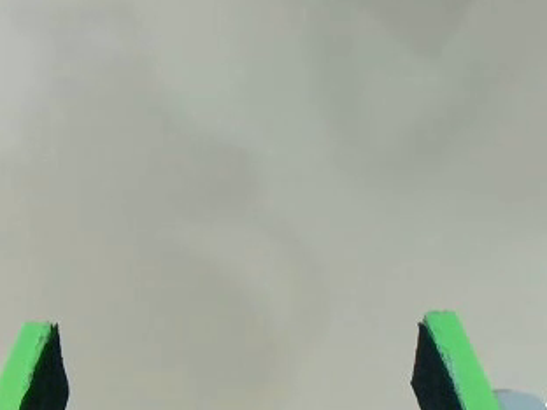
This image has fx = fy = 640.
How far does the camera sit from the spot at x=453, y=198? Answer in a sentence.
It's roughly 37.0 cm from the lens.
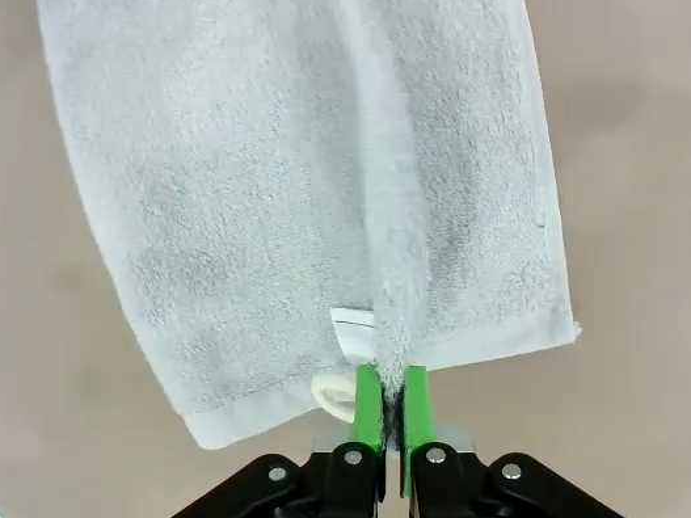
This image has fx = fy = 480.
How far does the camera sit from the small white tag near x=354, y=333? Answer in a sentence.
It's roughly 19.8 cm from the lens.
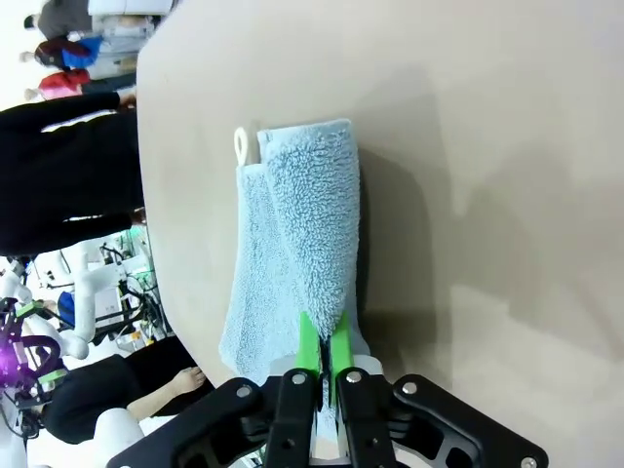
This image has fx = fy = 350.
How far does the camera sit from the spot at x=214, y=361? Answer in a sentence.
It's roughly 51.9 cm from the lens.
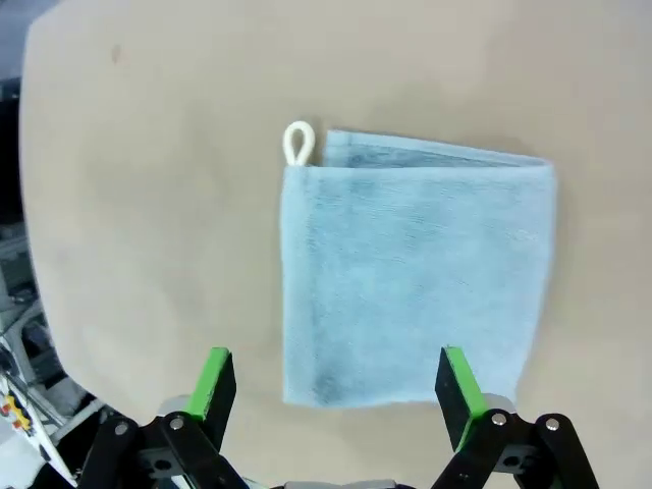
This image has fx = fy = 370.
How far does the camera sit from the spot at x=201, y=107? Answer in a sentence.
It's roughly 27.4 cm from the lens.
